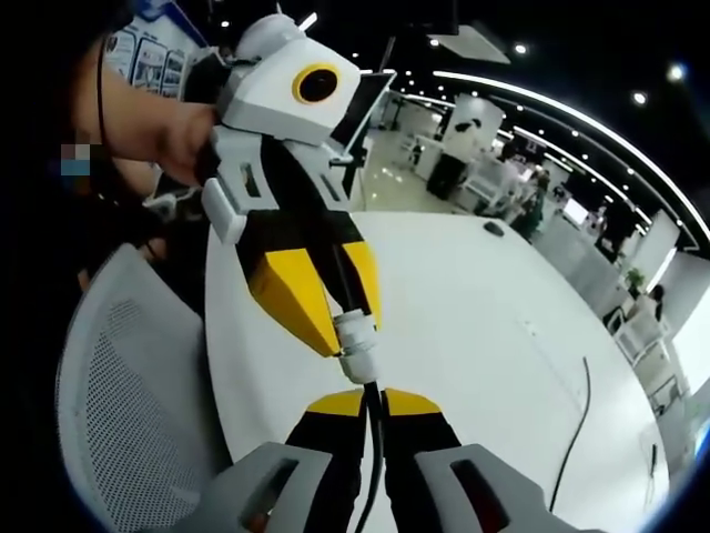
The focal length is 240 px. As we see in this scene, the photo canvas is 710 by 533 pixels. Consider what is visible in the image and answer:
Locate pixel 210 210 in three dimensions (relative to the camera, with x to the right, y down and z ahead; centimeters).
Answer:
(-7.3, -3.1, 9.0)

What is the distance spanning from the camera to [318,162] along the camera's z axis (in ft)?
0.47

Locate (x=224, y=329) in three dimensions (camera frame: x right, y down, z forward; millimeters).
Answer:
(-195, 74, 280)

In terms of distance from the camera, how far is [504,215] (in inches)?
100.19

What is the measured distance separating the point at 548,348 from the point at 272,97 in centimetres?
64.0

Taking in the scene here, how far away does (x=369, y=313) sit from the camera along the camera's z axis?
0.377 ft

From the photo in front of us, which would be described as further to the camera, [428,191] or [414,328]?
[428,191]

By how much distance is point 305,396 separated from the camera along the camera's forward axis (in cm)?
24.8

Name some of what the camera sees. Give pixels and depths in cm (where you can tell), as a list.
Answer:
- gland (357, 340): 9.9 cm
- cable (375, 443)
- mesh chair (122, 423)

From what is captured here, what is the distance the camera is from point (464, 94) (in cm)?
395.5

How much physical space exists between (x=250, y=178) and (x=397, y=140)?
5171 millimetres

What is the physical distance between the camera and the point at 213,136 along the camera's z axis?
0.09 m

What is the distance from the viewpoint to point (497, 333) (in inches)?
16.18

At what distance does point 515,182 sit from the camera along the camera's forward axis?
233.3cm

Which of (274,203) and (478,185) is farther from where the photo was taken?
(478,185)

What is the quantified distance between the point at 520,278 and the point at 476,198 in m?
2.60

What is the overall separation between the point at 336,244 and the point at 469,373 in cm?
32.3

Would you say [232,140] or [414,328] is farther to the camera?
[414,328]
